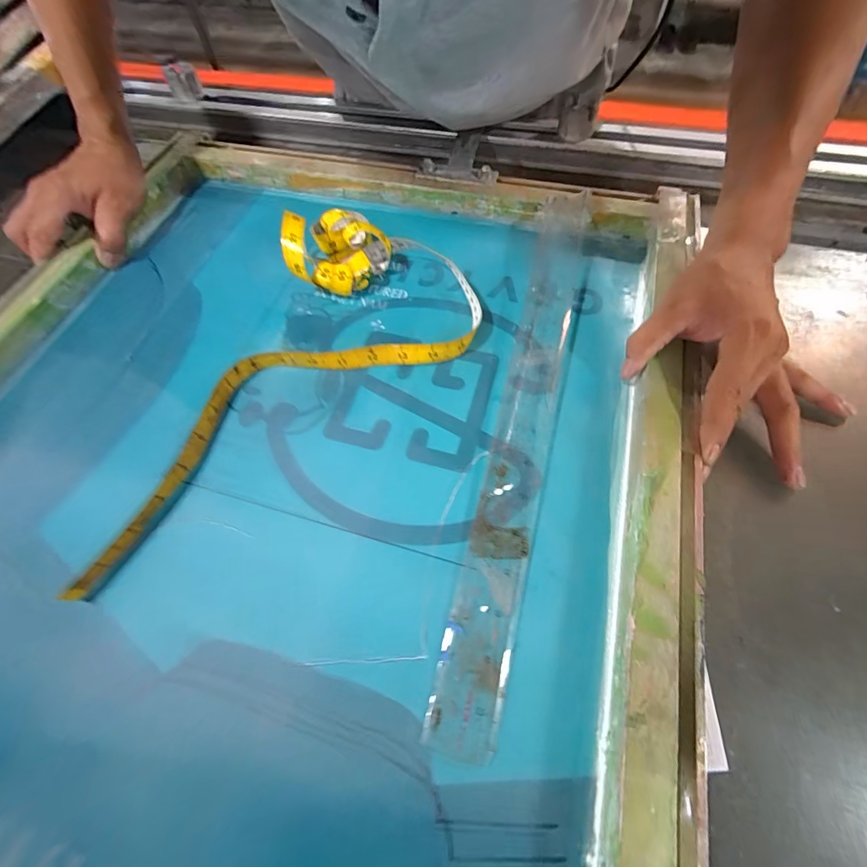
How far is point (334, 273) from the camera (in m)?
0.280
